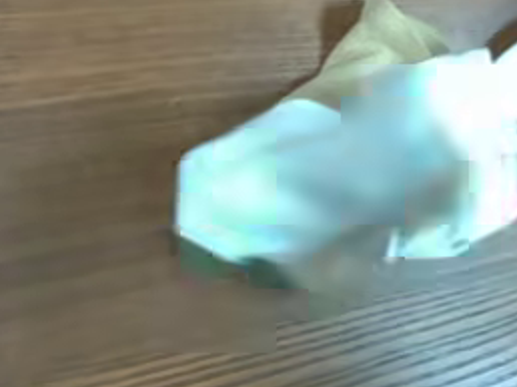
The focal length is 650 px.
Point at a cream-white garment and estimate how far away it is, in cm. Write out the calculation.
Location: (403, 157)
Endpoints: (331, 59), (480, 237)
Size in pixels = √((480 - 331)² + (237 - 59)²) = 232 px
Physical size ≈ 13.2 cm
Depth = focal length · physical size / size in pixels = 650 · 13.2 / 232 = 37.0 cm
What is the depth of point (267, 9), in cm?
32.7
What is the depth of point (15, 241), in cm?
28.2
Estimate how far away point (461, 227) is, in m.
0.362
